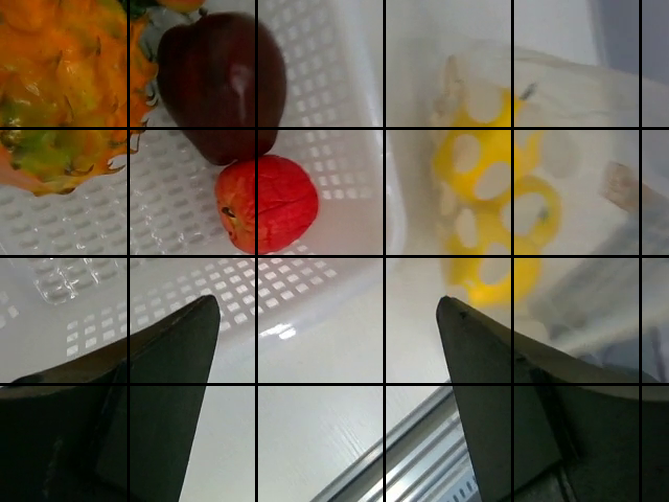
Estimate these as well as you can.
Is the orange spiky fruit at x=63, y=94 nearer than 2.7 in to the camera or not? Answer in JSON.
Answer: {"estimate": false}
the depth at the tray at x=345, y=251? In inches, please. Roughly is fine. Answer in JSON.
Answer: {"estimate_in": 11}
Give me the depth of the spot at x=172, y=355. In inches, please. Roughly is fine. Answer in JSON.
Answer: {"estimate_in": 4}
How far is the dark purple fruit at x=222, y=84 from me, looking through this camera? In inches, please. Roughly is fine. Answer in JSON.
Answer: {"estimate_in": 9}
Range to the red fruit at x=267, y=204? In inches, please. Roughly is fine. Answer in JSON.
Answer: {"estimate_in": 10}
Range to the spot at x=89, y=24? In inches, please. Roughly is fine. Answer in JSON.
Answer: {"estimate_in": 7}
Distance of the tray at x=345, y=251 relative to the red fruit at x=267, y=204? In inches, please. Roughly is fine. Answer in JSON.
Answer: {"estimate_in": 2}
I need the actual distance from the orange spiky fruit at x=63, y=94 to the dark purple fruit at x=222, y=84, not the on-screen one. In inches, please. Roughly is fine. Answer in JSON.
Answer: {"estimate_in": 3}
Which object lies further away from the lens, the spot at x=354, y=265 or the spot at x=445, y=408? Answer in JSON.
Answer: {"estimate": "spot at x=445, y=408"}
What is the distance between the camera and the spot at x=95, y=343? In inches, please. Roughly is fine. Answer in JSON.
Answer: {"estimate_in": 9}
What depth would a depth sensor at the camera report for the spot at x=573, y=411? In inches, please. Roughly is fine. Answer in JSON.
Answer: {"estimate_in": 3}
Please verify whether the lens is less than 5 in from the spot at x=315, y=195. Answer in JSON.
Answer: {"estimate": false}
